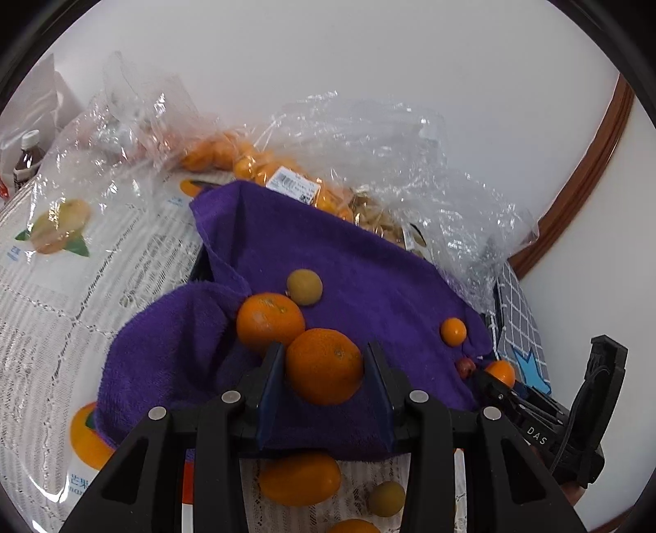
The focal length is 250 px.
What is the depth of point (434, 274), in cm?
30.8
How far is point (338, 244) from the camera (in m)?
0.27
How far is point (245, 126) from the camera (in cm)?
28.1
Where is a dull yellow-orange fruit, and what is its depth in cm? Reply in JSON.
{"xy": [306, 478], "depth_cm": 9.2}
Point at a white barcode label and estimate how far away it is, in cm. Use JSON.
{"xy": [285, 182], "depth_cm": 28.4}
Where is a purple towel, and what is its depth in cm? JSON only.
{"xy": [178, 354], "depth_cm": 9.6}
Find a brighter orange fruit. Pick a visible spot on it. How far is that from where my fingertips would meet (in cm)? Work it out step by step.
Where the fingertips would meet: at (323, 349), depth: about 13.1 cm
Brighter orange fruit: at (267, 317), depth: about 13.7 cm
Forward = object depth - fingertip depth = 13.7 - 13.1 = 0.6 cm
Right of the fingertips: about -3.1 cm
Down from the fingertips: about -1.6 cm
Total distance = sqrt(forward^2 + right^2 + down^2) = sqrt(0.6^2 + (-3.1)^2 + (-1.6)^2) = 3.5 cm
